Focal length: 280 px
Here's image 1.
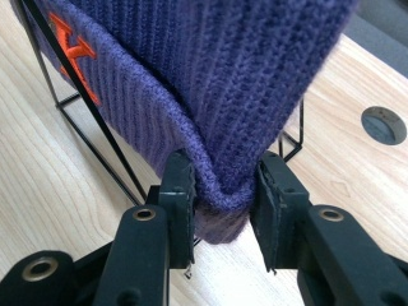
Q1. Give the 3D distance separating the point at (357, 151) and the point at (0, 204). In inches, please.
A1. approximately 13.1 in

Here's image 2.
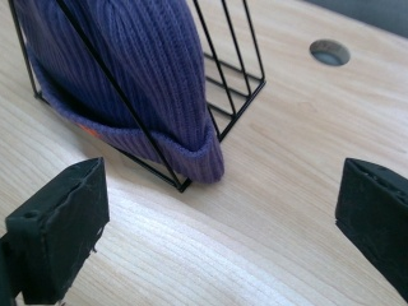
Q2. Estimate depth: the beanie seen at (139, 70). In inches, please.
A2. approximately 6.2 in

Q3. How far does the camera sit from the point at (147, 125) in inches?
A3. approximately 7.8 in

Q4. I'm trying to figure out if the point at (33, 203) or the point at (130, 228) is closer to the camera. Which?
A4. the point at (33, 203)

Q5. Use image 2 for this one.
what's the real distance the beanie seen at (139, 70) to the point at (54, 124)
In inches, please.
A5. approximately 6.3 in

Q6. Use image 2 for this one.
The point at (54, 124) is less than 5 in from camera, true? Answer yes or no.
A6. no

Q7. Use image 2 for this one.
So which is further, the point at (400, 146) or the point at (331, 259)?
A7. the point at (400, 146)

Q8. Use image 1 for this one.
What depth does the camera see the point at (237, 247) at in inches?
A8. approximately 9.0 in

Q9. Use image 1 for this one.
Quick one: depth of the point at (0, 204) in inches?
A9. approximately 8.9 in

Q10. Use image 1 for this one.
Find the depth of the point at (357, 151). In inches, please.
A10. approximately 11.1 in

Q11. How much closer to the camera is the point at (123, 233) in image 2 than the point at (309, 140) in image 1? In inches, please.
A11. 2.5 in

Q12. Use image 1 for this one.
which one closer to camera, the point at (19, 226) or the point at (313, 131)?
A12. the point at (19, 226)

